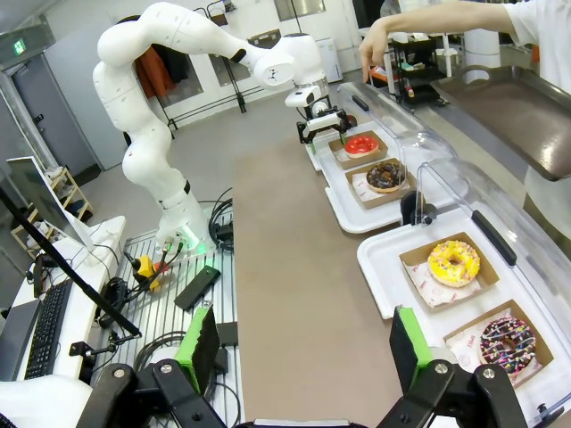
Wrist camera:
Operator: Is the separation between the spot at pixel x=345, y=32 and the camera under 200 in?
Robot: yes
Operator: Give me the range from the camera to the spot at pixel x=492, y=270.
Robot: 47.3 cm
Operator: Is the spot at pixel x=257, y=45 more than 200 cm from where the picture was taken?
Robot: yes
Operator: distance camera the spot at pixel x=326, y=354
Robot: 49.9 cm
